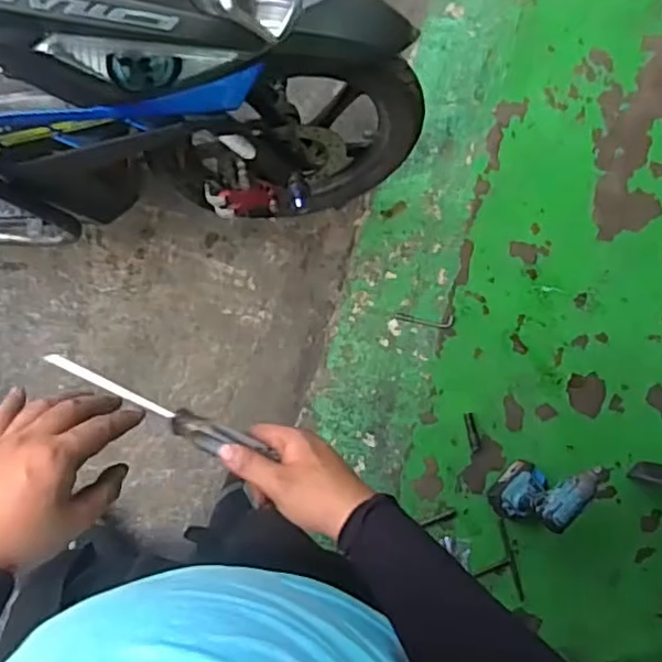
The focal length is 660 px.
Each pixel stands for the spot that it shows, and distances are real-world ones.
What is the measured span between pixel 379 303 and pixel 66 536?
99.5cm

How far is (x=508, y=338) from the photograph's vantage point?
1.41 m

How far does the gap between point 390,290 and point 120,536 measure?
725 millimetres

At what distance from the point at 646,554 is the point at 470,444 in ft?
1.64

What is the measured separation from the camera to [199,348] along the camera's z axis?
139.6 cm

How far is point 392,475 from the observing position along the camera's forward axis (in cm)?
133.3

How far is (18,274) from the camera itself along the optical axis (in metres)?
1.43

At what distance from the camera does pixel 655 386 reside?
1.46 metres

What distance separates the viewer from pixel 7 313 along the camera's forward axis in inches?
56.16

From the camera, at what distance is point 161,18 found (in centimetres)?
70.3

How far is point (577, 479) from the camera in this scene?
116.3 centimetres

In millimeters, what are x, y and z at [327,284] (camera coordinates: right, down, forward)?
(0, -88, 1431)

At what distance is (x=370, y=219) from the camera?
1446 millimetres

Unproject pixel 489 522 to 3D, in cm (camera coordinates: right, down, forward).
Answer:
(34.0, 41.3, 135.3)

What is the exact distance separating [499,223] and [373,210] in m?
0.27

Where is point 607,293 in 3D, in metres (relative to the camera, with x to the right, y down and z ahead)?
(0.624, -0.076, 1.456)

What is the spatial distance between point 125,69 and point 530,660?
66.3 centimetres

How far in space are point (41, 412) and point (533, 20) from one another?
1421mm
